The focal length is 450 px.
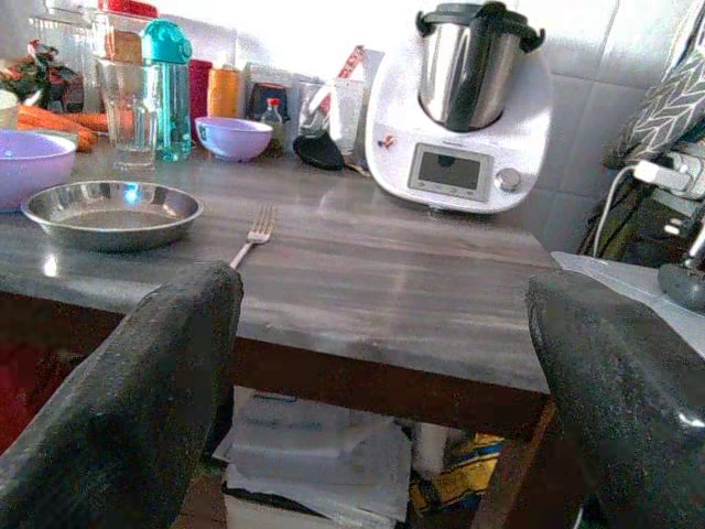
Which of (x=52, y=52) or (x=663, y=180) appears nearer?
(x=663, y=180)

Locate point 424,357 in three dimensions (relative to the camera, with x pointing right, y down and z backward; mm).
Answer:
(54, 73, -325)

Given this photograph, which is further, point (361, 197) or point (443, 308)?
point (361, 197)

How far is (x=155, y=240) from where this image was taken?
0.41 meters

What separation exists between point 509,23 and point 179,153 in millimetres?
547

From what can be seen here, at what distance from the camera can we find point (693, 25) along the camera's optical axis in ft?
2.63

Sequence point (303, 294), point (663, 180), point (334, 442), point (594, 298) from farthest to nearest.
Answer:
point (334, 442), point (663, 180), point (303, 294), point (594, 298)

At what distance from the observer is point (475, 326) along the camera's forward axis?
0.37m

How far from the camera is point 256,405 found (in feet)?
2.88

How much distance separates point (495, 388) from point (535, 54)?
1.973 ft

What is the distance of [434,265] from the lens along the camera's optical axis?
484mm

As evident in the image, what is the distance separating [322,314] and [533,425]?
0.658ft

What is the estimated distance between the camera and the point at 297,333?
33.1 cm

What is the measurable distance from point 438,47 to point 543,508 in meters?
0.64

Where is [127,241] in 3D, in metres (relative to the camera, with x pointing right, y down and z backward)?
(-0.195, -0.014, -0.387)

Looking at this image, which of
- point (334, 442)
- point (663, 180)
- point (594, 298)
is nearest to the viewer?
point (594, 298)

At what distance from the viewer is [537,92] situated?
72.3cm

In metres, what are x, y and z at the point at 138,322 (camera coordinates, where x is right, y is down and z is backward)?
(-0.033, 0.010, -0.070)

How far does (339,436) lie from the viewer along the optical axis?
2.739 feet

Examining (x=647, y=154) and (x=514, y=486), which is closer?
(x=514, y=486)

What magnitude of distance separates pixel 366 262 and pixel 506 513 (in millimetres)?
275

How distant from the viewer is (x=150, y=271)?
0.38 metres

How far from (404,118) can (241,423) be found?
0.62 meters
